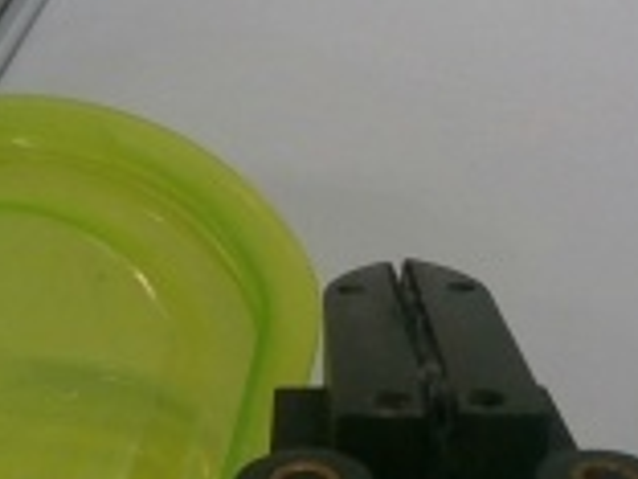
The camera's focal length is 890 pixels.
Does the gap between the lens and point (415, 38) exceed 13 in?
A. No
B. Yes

A

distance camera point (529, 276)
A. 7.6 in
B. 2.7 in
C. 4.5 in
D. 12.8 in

A

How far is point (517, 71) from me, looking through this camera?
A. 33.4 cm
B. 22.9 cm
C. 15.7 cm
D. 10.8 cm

B

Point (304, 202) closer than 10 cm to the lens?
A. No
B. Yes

A

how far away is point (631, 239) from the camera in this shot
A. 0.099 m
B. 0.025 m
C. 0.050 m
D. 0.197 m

D

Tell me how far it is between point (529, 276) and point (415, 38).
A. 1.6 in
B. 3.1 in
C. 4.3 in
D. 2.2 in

B

